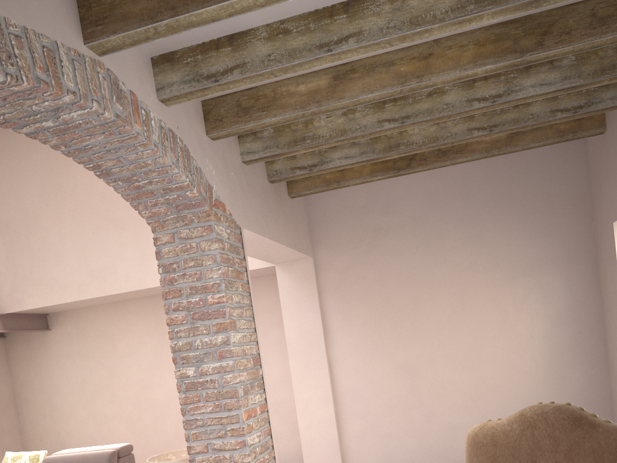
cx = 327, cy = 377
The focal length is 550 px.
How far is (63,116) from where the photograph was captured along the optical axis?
7.09 feet

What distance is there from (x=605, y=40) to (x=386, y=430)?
3.55m

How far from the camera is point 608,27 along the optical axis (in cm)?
263

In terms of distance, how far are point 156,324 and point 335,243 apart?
2.57m

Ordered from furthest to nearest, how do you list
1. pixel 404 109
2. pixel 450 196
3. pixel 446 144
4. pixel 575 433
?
pixel 450 196 > pixel 446 144 > pixel 404 109 > pixel 575 433

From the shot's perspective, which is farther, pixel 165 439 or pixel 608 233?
pixel 165 439

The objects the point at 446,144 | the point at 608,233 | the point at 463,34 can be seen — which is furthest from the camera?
the point at 608,233

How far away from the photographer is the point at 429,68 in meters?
2.83

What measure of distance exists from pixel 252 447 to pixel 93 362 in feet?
14.3

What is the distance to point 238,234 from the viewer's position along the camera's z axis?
348 cm

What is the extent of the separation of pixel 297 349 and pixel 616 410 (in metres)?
2.94

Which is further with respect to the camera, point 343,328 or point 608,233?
point 343,328

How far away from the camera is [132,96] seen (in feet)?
7.90

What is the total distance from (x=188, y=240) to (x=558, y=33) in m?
2.19

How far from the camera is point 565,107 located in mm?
3666

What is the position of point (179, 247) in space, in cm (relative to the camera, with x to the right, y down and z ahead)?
(-85, -75, 317)

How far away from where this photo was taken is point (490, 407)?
16.8 feet

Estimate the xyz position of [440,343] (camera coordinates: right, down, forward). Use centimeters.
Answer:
(107, -32, 517)

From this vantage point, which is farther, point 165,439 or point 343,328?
point 165,439

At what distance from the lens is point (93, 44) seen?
210 centimetres

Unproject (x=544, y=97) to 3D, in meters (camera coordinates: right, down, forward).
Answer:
(1.31, -1.68, 3.28)

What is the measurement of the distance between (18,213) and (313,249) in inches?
134

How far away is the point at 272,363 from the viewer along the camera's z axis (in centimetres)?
629
